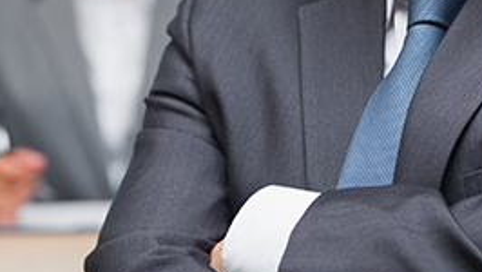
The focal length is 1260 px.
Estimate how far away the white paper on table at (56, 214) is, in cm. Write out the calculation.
Edges: (15, 218), (106, 215)
Physical size ≈ 14.9 cm
Size in the image = sqrt((106 - 15)^2 + (218 - 215)^2) = 91 px
Distance = focal length * physical size / size in the image = 1260 * 14.9 / 91 = 206.3 cm
